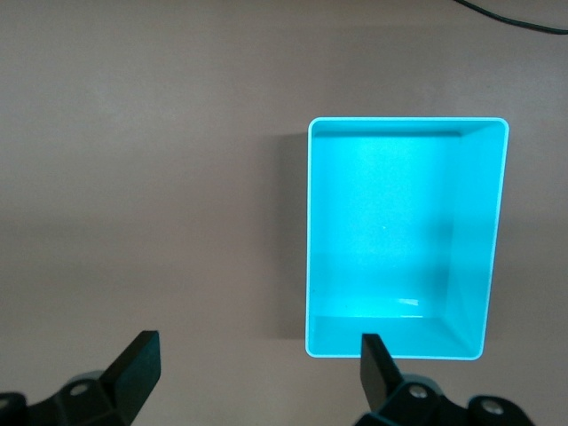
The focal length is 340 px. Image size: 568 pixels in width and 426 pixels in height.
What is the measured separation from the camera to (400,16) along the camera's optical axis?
0.442m

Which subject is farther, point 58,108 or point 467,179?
point 58,108

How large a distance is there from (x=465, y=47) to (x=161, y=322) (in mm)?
586

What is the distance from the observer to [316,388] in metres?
0.544

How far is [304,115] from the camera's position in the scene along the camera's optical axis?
46.7 centimetres

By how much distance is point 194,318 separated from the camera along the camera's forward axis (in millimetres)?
531

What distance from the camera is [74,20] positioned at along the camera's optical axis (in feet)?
1.506

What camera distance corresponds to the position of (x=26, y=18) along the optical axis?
46.1 centimetres

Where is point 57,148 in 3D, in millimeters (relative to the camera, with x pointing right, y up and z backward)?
(-331, 95, -492)

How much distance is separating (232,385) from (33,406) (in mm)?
494

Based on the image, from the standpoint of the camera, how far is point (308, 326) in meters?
0.413

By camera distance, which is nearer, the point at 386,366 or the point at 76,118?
the point at 386,366

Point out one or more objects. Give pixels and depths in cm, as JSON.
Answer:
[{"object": "bin", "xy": [475, 232], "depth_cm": 42.8}]

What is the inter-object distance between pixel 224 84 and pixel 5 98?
1.034ft

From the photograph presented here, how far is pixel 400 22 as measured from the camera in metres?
0.443

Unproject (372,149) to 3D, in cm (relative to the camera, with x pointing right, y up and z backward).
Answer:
(11.8, 8.9, -47.3)

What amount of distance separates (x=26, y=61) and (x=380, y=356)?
587 millimetres

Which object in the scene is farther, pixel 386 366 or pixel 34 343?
pixel 34 343
